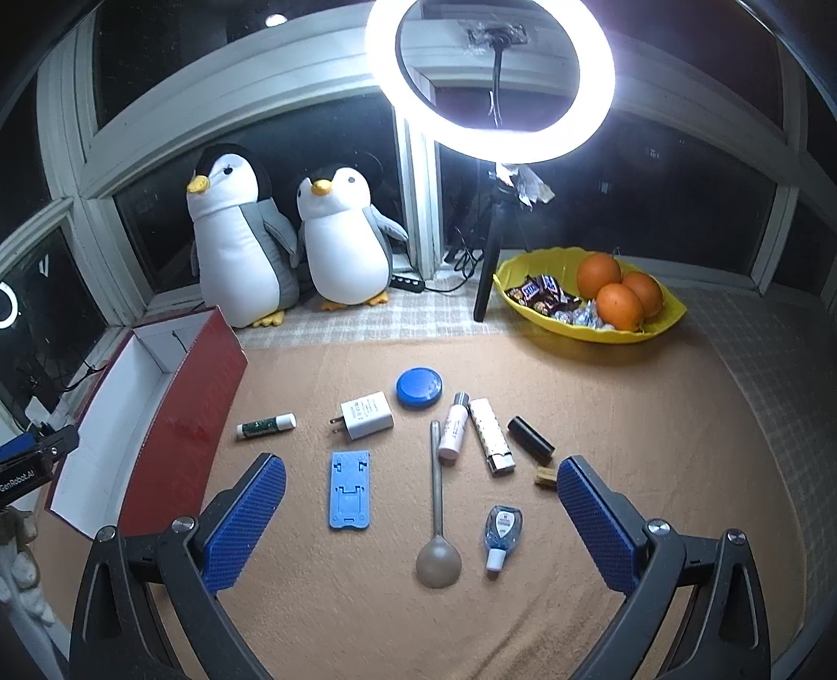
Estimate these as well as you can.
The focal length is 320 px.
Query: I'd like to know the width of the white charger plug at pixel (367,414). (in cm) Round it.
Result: 5 cm
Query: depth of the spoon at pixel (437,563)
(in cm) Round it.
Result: 23 cm
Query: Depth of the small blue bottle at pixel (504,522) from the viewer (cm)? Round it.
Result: 24 cm
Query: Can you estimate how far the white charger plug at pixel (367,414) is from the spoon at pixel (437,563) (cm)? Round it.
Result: 16 cm
